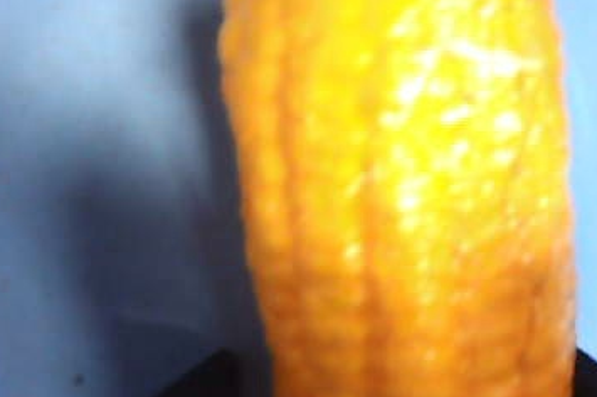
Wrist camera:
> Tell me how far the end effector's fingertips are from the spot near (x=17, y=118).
71 mm
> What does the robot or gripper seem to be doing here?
It seems to be holding or reaching for an ear of corn.
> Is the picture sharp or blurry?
Blurry
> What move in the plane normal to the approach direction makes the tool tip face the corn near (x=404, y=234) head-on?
left by 0 mm; up by 35 mm
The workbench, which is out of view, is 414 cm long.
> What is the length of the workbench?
414 cm
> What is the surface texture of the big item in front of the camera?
Bumpy, in lengthwise rows
